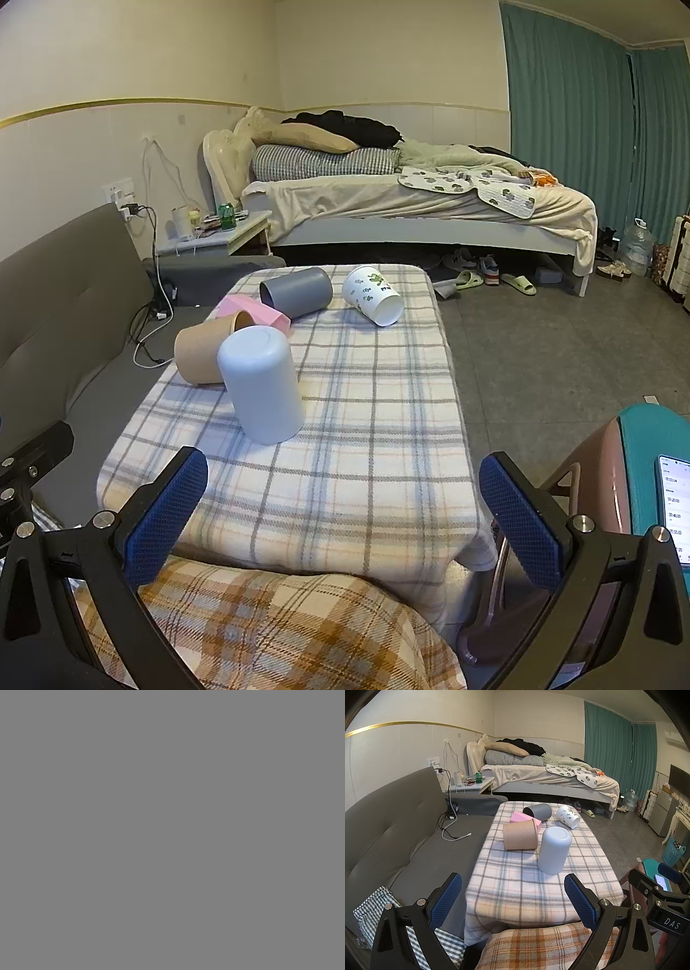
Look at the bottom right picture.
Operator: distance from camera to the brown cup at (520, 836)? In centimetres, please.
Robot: The depth is 34.6 cm.
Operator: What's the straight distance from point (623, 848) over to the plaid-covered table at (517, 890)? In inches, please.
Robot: 59.2 in
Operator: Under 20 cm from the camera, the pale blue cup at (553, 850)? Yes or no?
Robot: no
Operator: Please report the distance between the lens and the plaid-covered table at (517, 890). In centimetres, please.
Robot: It's 28.0 cm away.
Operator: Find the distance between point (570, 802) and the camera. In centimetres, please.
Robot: I'd say 182.7 cm.
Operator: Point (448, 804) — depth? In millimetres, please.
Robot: About 996 mm from the camera.
